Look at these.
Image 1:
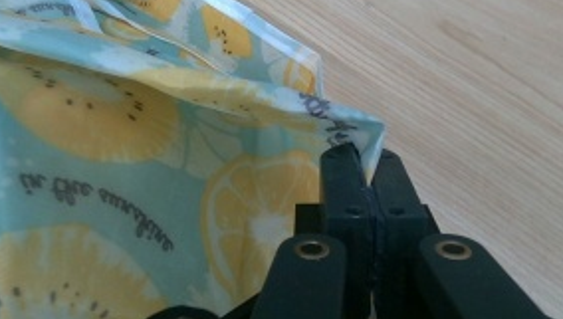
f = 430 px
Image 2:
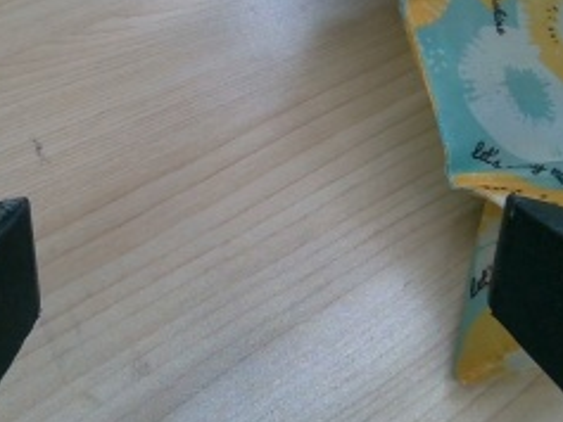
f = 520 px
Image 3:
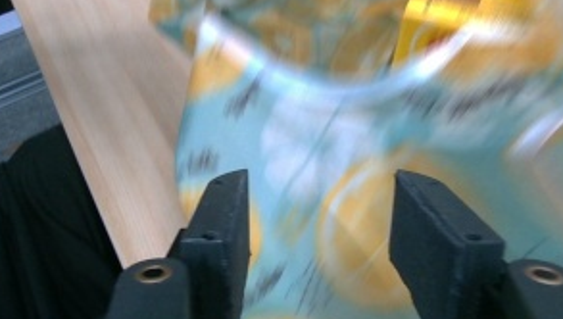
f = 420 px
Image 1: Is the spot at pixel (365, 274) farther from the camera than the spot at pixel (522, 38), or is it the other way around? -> the spot at pixel (522, 38)
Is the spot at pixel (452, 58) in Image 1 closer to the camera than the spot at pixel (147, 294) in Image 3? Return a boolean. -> false
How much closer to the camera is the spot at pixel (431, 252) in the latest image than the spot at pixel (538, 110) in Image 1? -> 9.1 cm
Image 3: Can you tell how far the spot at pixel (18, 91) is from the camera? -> 123.4 cm
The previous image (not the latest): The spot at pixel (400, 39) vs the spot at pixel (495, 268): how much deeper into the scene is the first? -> 14.1 cm
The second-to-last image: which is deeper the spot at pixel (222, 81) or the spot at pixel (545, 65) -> the spot at pixel (222, 81)
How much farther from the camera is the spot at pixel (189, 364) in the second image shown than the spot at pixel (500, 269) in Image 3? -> 8.2 cm
